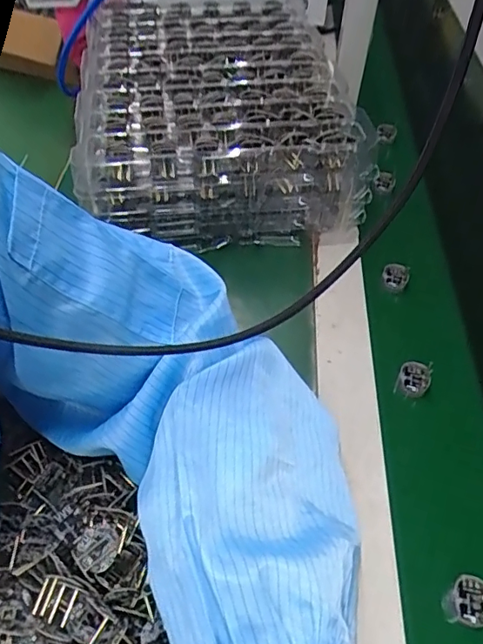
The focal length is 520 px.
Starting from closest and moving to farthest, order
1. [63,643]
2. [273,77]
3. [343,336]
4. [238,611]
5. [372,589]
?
[238,611]
[63,643]
[372,589]
[343,336]
[273,77]

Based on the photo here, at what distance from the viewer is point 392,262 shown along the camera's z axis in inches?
21.87

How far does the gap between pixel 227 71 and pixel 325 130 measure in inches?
5.88

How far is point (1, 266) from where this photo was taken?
26.0 centimetres

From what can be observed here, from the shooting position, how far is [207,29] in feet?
2.239

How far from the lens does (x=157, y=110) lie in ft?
1.752

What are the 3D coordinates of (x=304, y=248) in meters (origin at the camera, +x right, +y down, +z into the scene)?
(0.066, -0.077, 0.550)

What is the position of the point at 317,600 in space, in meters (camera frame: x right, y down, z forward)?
(0.039, 0.143, 0.270)

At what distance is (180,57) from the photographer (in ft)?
2.003

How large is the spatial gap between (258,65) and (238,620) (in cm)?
56.2

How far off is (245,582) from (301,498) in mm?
81

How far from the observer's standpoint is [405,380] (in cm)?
45.2

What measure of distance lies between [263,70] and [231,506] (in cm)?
49.5

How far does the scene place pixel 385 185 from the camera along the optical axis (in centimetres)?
64.2

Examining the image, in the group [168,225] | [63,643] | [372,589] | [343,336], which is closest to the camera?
[63,643]

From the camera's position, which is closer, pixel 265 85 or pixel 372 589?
pixel 372 589

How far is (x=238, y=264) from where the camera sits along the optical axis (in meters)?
0.552

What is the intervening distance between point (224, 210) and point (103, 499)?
0.981ft

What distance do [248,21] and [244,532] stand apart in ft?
2.141

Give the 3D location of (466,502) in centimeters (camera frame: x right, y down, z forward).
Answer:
(17.8, 14.3, 41.6)

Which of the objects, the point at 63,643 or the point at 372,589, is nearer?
the point at 63,643

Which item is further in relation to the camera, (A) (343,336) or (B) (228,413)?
(A) (343,336)

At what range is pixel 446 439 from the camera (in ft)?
1.429
